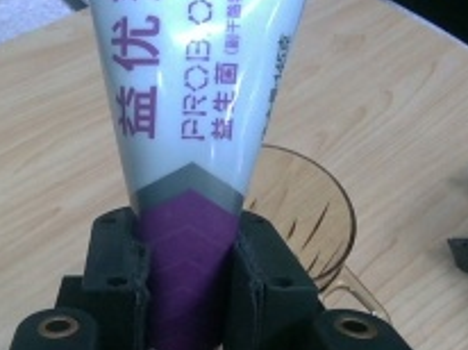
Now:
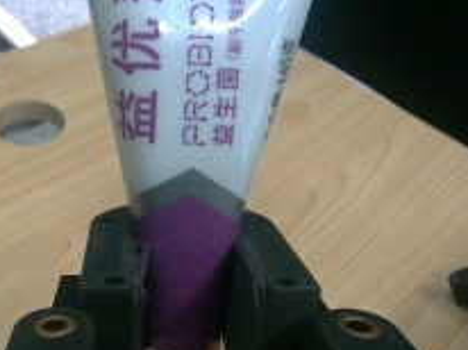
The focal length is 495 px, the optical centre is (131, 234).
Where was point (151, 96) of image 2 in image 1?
moved
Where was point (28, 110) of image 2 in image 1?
hidden
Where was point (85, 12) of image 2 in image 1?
out of view
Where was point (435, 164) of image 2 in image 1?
out of view
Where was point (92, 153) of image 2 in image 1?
hidden
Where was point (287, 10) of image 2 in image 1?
moved
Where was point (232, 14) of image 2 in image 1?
moved
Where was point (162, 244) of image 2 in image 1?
on the gripper
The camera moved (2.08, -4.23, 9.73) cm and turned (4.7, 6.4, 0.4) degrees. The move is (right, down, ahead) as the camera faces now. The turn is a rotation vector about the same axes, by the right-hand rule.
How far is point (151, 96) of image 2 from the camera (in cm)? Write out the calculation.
In image 1: it moved, so can't triangulate
Estimated depth ≈ 8.1 cm
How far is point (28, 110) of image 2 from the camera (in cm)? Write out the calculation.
In image 1: hidden, so can't triangulate
Estimated depth ≈ 35.5 cm
